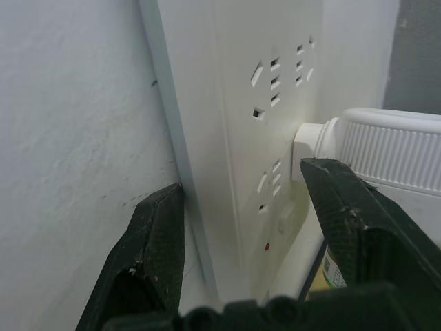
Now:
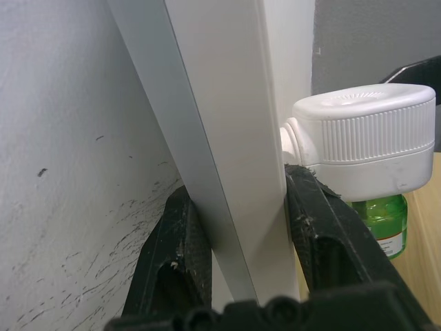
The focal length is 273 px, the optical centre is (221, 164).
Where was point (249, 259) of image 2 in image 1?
moved
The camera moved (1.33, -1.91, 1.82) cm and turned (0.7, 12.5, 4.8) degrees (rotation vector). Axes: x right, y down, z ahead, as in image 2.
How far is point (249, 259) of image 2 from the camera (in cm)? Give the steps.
Match in image 1: it moved, so can't triangulate
Depth ≈ 8.4 cm
